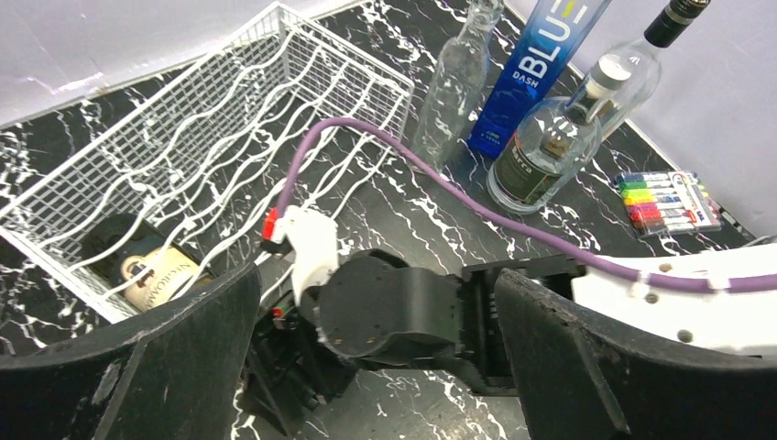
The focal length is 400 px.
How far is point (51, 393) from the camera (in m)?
0.056
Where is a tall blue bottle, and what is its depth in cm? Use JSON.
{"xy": [562, 20], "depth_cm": 39.3}
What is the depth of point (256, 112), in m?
0.585
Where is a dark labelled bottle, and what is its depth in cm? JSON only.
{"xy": [160, 284], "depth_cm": 38.5}
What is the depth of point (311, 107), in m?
0.601
